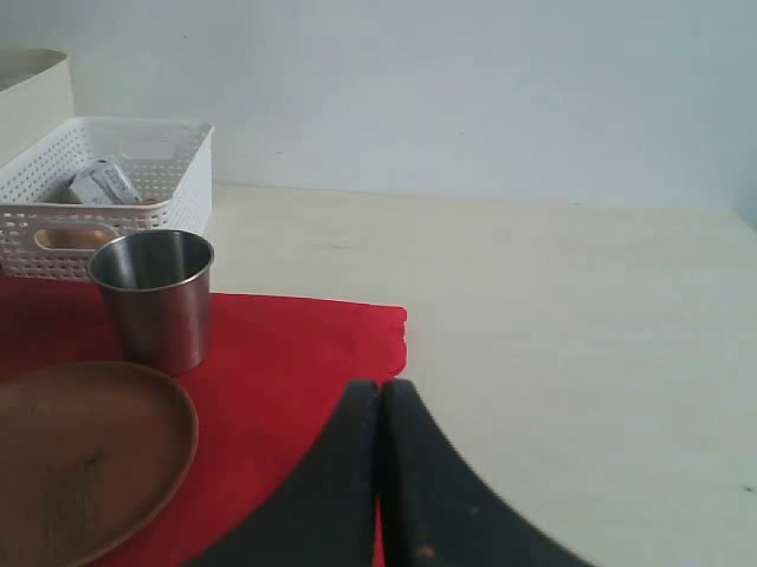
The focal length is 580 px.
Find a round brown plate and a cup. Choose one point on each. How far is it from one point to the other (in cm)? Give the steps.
Round brown plate: pixel (98, 436), depth ~ 34.3 cm
Cup: pixel (150, 274), depth ~ 41.3 cm
Gap across the image ~ 9.3 cm
Depth gap = 41.3 - 34.3 = 7.0 cm
Total distance = sqrt(gap across the image**2 + depth gap**2) = sqrt(9.3**2 + 7.0**2) = 11.6 cm
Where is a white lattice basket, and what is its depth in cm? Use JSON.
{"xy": [163, 154], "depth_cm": 62.4}
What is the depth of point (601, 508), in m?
0.34
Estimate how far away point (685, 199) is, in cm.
68.1
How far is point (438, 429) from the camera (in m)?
0.10
